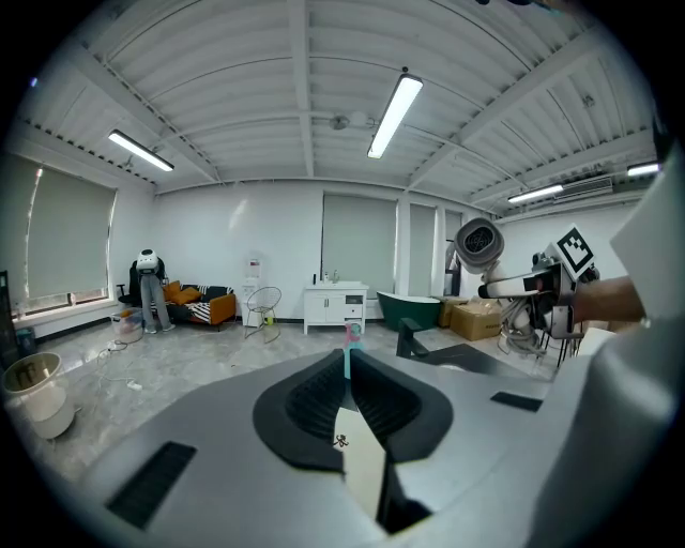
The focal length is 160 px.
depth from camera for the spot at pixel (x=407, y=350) Somewhere near 0.520 meters.
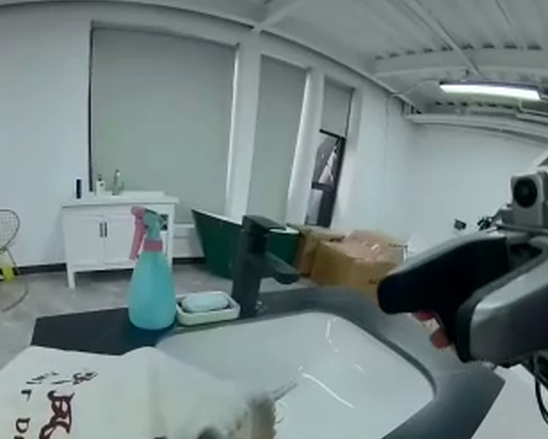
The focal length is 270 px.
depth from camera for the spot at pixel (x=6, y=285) Somewhere near 1.587 meters.
